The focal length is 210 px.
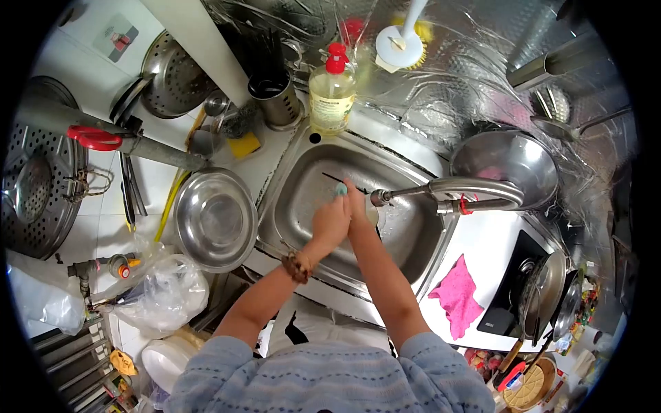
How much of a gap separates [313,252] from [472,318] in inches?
24.96

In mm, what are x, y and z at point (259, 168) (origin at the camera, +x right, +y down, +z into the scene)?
(-177, -108, 560)

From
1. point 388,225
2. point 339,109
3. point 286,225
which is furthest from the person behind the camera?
point 388,225

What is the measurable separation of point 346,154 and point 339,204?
0.313 metres

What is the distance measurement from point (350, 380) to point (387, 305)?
0.189m

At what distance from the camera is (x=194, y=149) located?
541 mm

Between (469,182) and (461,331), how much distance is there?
23.73 inches

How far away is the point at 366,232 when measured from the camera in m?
0.418

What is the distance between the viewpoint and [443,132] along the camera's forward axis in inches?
17.64

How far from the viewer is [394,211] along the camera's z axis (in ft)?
2.313

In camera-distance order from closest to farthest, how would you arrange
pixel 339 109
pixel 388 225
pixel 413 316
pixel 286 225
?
pixel 413 316
pixel 339 109
pixel 286 225
pixel 388 225

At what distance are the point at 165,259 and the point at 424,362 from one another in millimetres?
626

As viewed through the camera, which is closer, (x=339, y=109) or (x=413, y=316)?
(x=413, y=316)

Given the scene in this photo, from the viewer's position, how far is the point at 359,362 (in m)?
0.238

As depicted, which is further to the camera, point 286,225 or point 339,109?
point 286,225

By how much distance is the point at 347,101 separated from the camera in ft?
1.345

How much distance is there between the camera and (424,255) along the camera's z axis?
63.0cm

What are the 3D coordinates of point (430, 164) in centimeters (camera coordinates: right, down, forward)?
(31.3, -12.3, 55.0)

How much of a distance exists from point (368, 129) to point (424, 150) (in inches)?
6.97

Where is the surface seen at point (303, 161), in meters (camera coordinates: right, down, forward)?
(-0.063, -0.146, 0.667)

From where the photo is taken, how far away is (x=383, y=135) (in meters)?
0.556

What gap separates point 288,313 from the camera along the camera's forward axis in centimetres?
60.0
